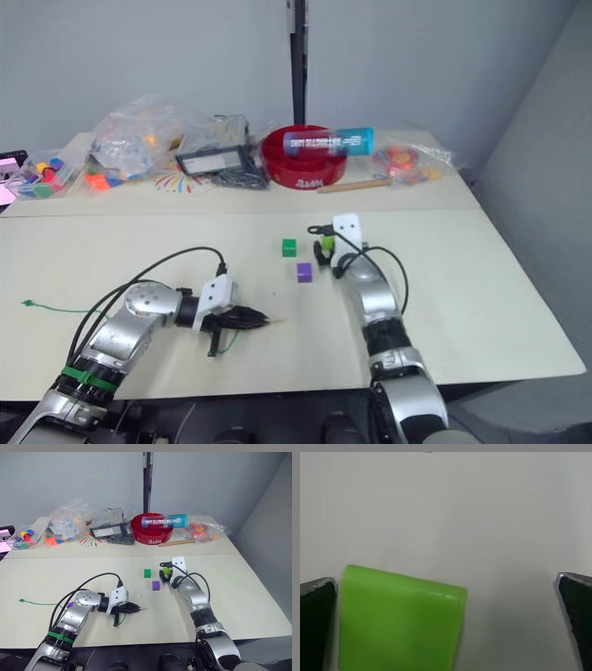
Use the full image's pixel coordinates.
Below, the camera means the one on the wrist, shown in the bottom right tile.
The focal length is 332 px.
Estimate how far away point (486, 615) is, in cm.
9.7
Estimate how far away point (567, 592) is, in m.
0.093
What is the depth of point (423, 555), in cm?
10.8
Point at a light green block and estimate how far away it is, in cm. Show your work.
Pixel: (400, 630)
Edges: (338, 621), (458, 646)
Apparent size = √((458 − 338)² + (646 − 621)²) = 123 px
Actual size ≈ 3.0 cm
Depth = focal length × actual size ÷ apparent size = 332 × 3.0 ÷ 123 = 8.1 cm
